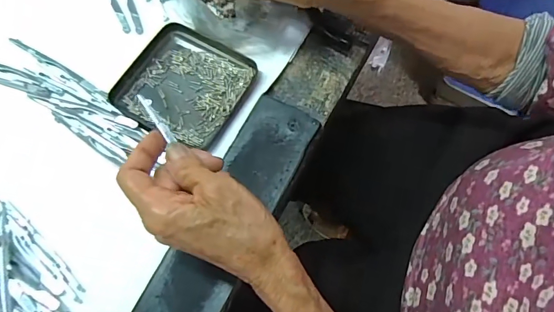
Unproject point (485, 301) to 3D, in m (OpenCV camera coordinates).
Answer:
(0.133, 0.093, 0.257)

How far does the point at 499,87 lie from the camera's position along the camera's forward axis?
1.134 ft

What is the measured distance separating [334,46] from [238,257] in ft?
0.755

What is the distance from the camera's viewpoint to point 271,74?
14.48 inches

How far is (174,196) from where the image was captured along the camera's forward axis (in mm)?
240

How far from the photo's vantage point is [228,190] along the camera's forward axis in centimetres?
23.9

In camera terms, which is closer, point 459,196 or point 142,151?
point 142,151

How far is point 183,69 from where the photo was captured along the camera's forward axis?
37.1cm

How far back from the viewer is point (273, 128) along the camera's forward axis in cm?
34.0

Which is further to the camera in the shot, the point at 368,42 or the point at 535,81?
the point at 368,42

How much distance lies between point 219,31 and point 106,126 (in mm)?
122

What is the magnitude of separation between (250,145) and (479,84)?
20.8 cm

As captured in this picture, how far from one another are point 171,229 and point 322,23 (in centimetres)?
24.4

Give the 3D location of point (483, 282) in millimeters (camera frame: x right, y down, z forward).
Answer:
(135, 83, 264)

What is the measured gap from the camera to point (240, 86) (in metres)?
0.362

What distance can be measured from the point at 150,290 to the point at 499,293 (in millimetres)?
233

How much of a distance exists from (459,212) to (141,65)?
29.1 centimetres

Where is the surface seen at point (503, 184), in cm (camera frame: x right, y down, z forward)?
(15.9, 2.0, 28.4)

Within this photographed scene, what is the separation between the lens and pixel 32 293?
0.965ft

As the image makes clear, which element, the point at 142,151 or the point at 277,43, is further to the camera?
the point at 277,43

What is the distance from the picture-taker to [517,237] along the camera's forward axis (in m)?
0.257

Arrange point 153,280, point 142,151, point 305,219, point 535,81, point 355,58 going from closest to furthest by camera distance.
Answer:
point 142,151 < point 153,280 < point 535,81 < point 355,58 < point 305,219

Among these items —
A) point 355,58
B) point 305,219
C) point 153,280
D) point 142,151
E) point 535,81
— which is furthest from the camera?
point 305,219
